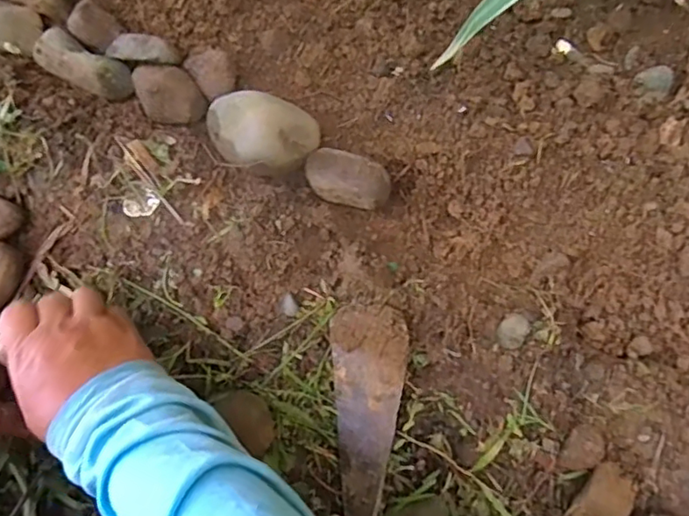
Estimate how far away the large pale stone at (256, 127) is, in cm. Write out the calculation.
Edges: (207, 132), (321, 132)
Physical size ≈ 9.6 cm
Size in the image = 321 - 207 = 114 px
Focal length ≈ 580 px
Distance = focal length × physical size / size in the image = 580 × 9.6 / 114 = 48.8 cm
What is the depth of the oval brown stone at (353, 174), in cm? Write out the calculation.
Edges: (304, 167), (392, 189)
Physical size ≈ 7.8 cm
Size in the image = √((392 - 304)² + (189 - 167)²) = 91 px
Distance = focal length × physical size / size in the image = 580 × 7.8 / 91 = 49.7 cm
